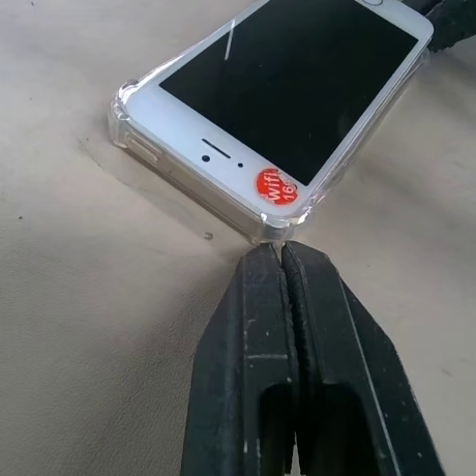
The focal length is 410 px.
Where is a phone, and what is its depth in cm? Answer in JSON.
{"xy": [254, 119], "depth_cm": 11.4}
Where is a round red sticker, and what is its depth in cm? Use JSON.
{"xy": [276, 187], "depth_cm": 10.5}
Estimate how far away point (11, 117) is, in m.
0.109
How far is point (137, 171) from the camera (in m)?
0.111
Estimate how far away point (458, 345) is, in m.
0.105
